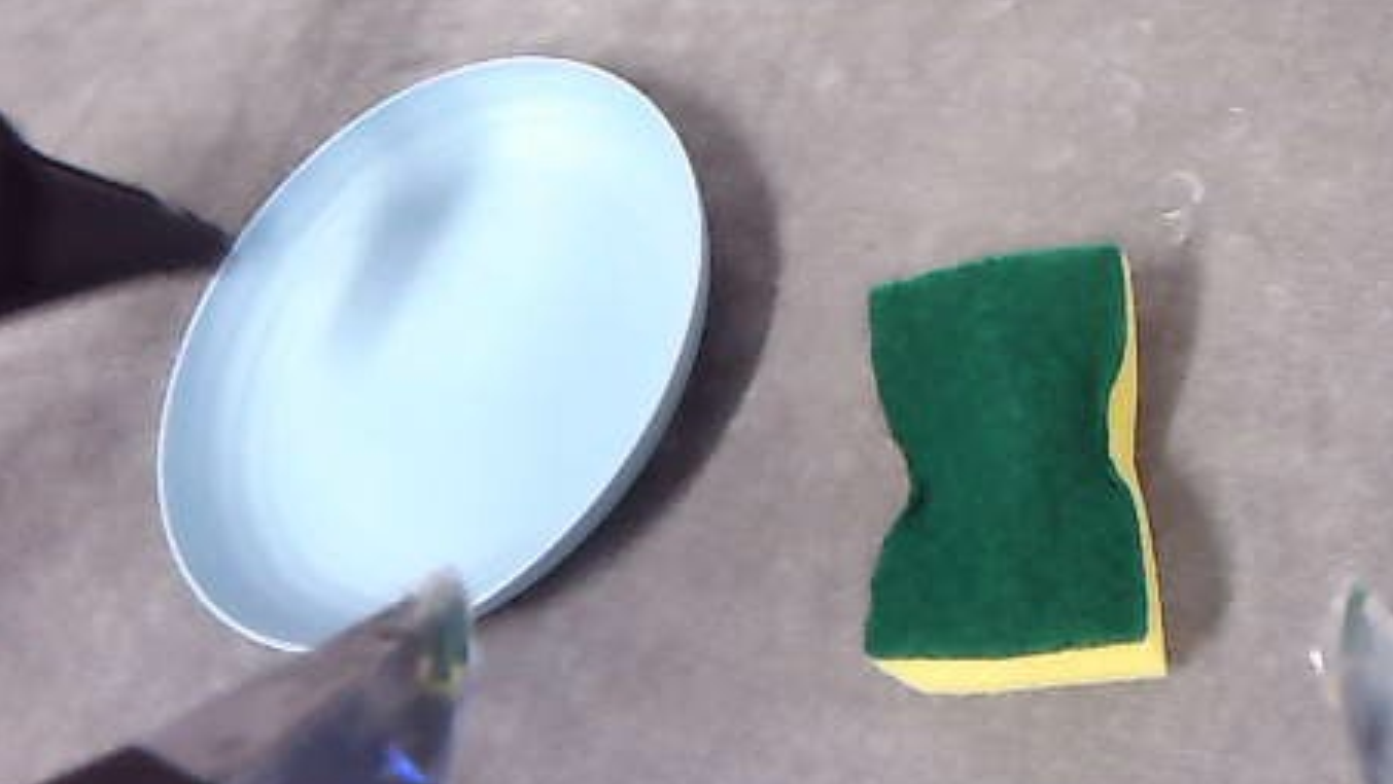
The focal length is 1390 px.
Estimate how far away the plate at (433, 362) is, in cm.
42.5
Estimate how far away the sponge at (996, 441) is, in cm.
33.3
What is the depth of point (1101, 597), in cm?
30.3
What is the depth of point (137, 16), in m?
0.617
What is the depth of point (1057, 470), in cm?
32.0
